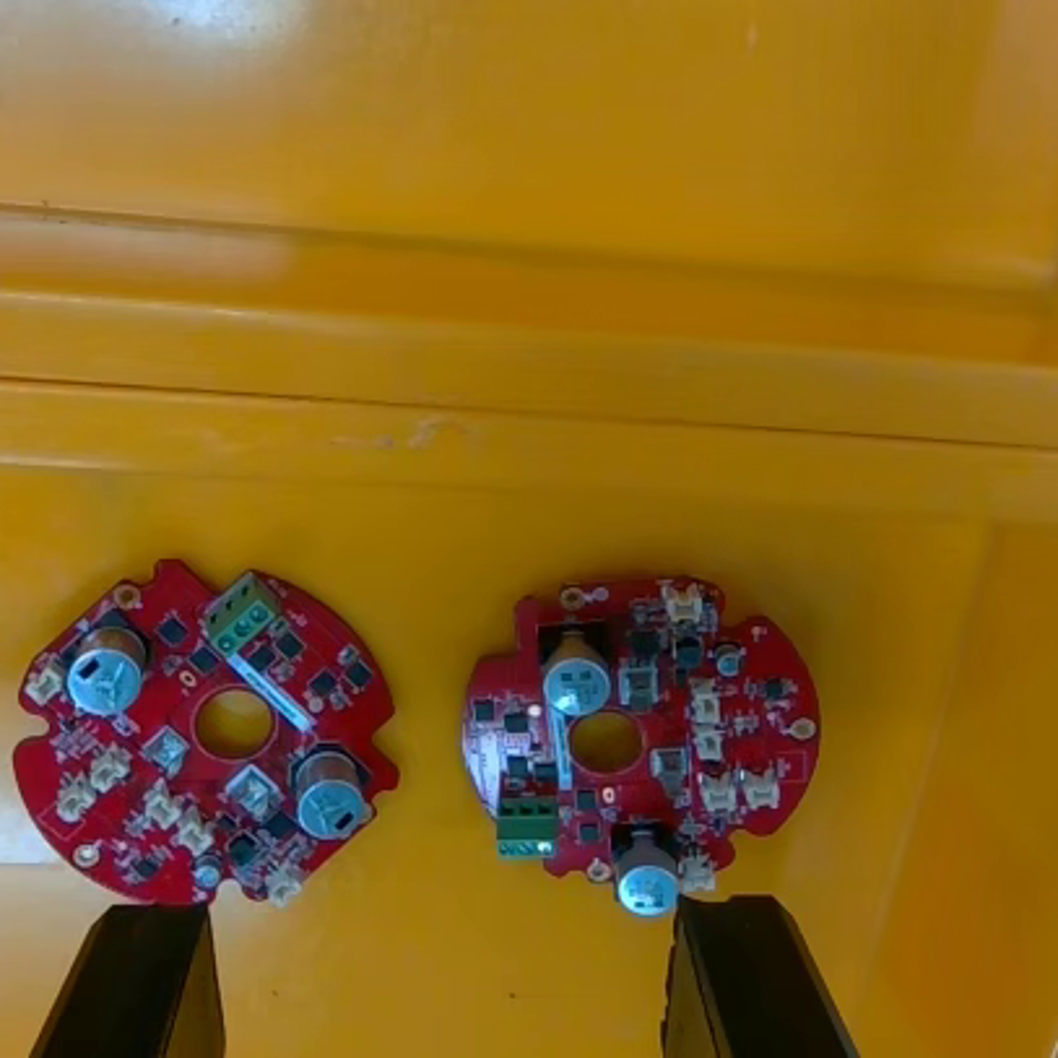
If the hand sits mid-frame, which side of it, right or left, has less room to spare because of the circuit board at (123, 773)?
left

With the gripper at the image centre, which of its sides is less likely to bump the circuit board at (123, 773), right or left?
right

